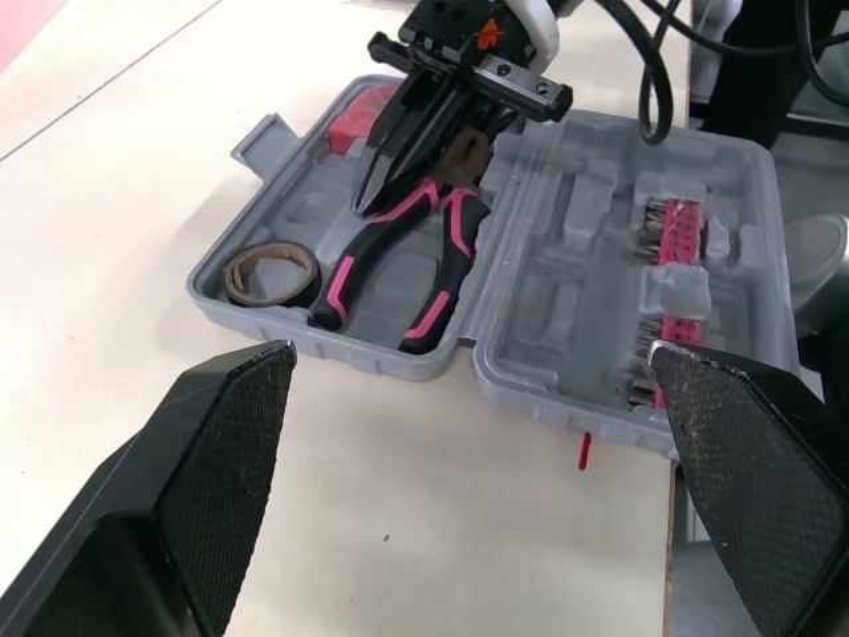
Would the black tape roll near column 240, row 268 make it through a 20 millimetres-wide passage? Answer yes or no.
No.
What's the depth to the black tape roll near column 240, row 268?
245 millimetres.
